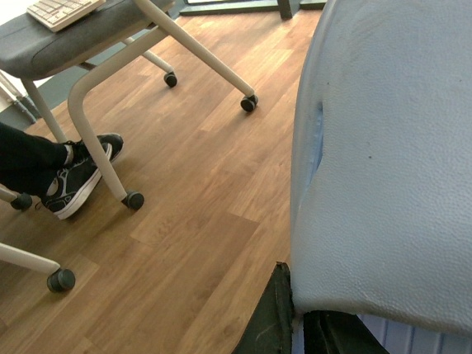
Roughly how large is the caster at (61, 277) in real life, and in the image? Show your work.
True size ≈ 5.6 cm
Edge pixels: (61, 269), (61, 291)
Size in pixels = 291 − 269 = 22 px
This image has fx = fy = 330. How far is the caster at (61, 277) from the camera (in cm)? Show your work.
Distance from the camera = focal length × true size ÷ size in pixels = 330 × 5.6 ÷ 22 = 84.0 cm
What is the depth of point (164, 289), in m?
0.770
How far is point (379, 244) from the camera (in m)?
0.064
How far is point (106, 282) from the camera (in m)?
0.837
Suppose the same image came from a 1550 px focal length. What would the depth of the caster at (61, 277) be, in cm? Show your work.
Distance from the camera = focal length × true size ÷ size in pixels = 1550 × 5.6 ÷ 22 = 394.5 cm
